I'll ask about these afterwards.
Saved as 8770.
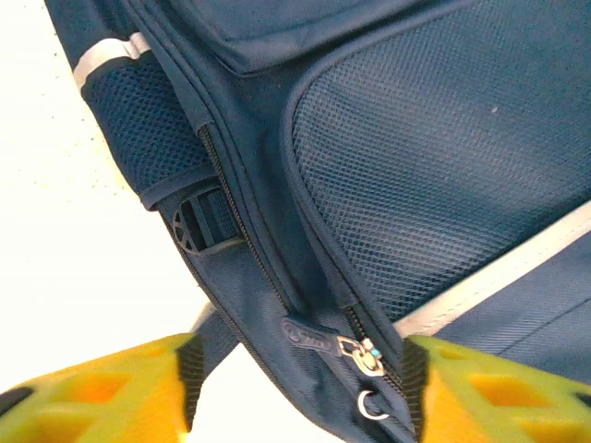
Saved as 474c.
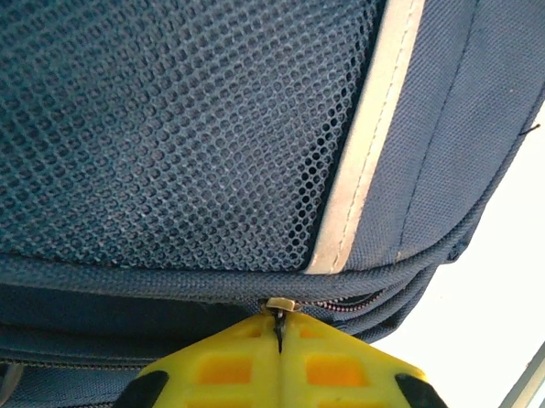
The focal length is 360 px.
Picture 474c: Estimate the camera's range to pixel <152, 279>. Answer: 2.8 inches.
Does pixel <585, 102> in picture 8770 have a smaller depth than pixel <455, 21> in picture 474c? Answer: No.
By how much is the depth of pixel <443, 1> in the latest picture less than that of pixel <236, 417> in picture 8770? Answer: 5.7 inches.
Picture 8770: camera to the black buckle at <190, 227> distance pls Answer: 6.9 inches.
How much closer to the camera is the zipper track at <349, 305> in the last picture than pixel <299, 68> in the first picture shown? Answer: 2.4 inches.
